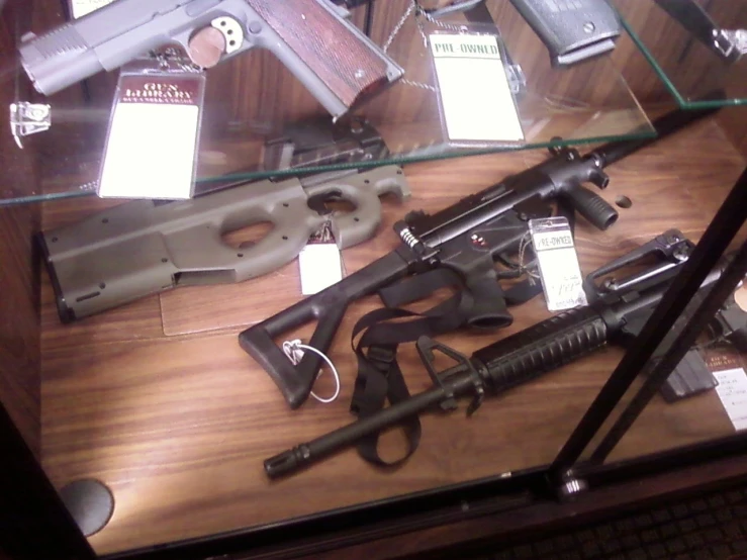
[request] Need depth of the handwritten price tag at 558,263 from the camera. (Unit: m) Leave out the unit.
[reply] 1.39
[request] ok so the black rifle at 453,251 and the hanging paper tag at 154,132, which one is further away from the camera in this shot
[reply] black rifle
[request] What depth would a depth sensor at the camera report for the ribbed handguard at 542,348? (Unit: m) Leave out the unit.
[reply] 1.32
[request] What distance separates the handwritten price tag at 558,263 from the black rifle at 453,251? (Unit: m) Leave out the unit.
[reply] 0.13
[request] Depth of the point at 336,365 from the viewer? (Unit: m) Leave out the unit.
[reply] 1.33
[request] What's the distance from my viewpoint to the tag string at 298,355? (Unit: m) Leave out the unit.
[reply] 1.30
